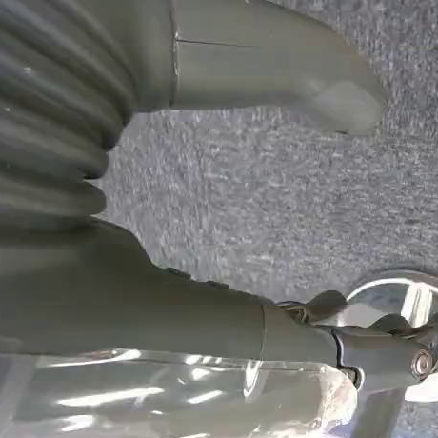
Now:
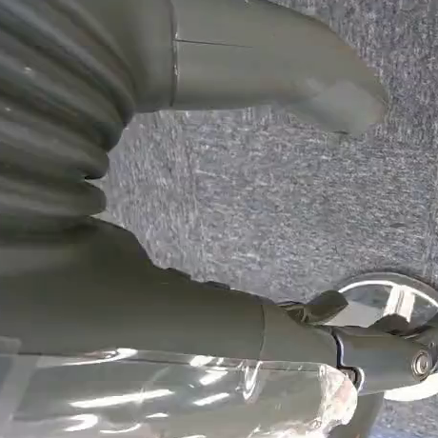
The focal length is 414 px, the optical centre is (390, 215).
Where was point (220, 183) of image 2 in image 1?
[232, 185]
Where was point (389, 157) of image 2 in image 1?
[402, 152]
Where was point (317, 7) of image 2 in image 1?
[324, 1]
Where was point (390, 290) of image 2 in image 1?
[407, 288]
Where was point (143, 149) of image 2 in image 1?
[154, 154]
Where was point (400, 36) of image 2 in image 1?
[409, 27]
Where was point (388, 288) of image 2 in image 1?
[405, 286]
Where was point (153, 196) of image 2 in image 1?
[166, 202]
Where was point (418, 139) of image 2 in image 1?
[431, 132]
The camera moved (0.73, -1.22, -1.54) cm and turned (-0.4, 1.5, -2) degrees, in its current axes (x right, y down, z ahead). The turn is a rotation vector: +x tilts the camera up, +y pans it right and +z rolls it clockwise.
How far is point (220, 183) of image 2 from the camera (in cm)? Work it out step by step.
Same point in image 1: (232, 185)
Lens distortion: small
Corrected for the turn = (232, 185) rotated by (0.4, -1.5, 2) degrees = (221, 176)
Disparity in y = 176 - 183 = -7 px, too small to triangulate
Depth by eye: about 88.6 cm
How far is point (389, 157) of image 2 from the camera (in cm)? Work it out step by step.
Same point in image 1: (402, 152)
Lens distortion: small
Corrected for the turn = (402, 152) rotated by (0.4, -1.5, 2) degrees = (393, 149)
Disparity in y = 149 - 157 = -8 px, too small to triangulate
Depth by eye: about 76.5 cm
